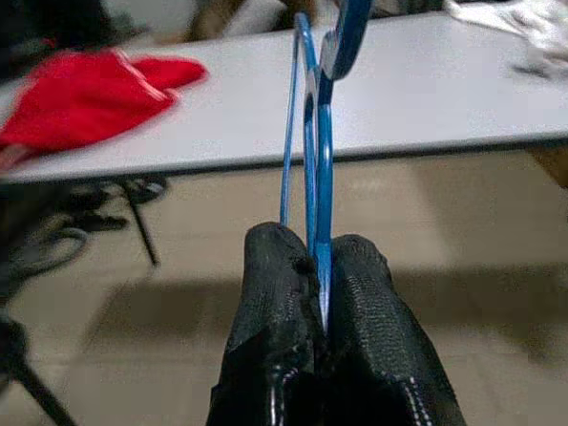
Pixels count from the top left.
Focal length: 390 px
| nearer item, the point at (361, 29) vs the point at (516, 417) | The point at (361, 29). |
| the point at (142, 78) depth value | 52.8 cm. |
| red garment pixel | (82, 97) |
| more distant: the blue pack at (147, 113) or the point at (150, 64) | Can't see any blue pack. |
